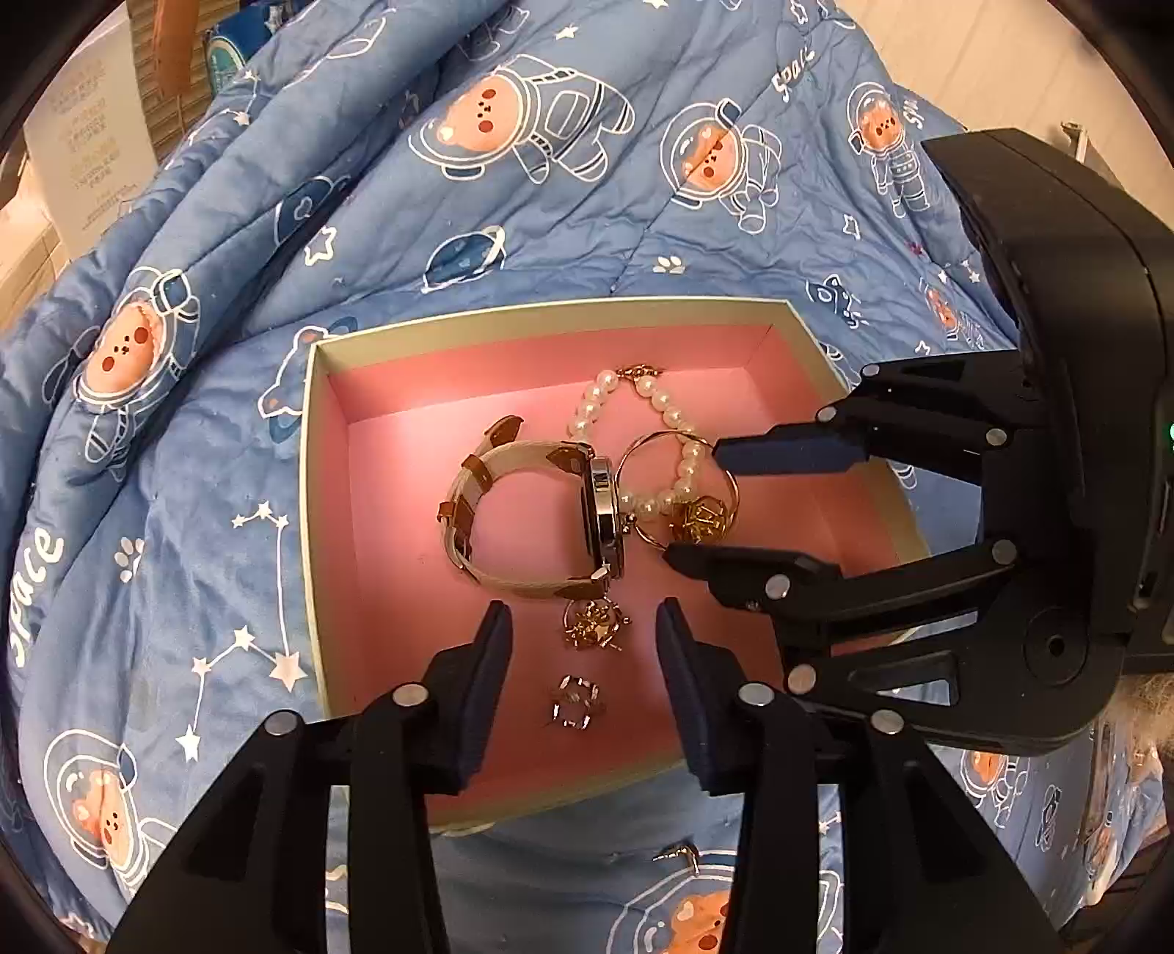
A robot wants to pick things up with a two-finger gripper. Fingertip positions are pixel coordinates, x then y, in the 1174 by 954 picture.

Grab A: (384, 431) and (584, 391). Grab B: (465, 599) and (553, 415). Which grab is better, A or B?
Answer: B

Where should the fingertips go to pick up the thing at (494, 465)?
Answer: [[533, 402], [574, 623]]

